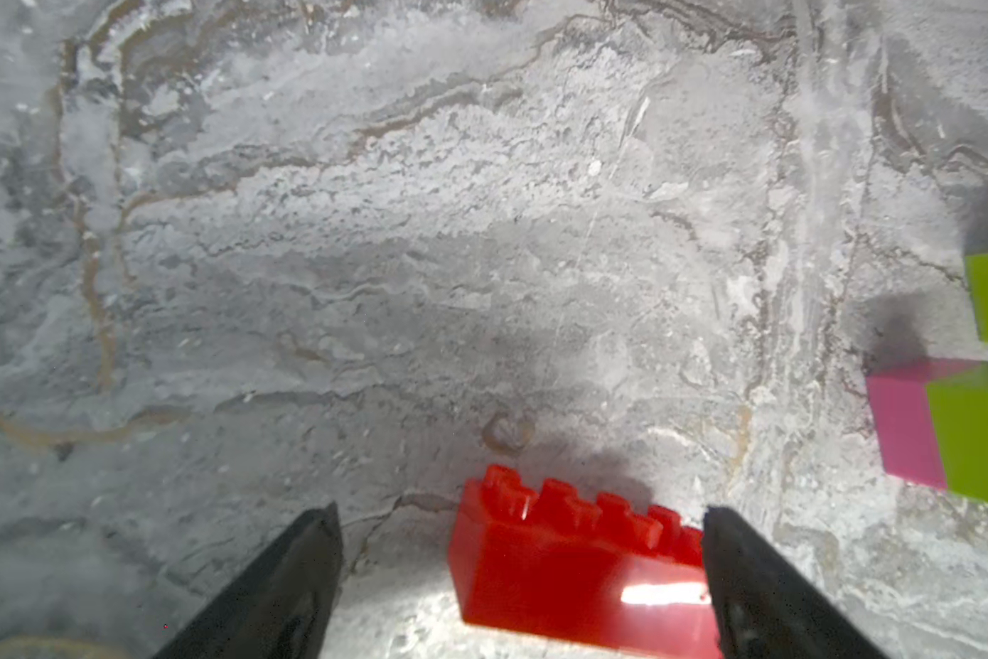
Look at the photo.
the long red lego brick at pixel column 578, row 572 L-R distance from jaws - 0.012 metres to the right
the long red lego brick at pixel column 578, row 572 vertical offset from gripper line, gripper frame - 0.013 metres down
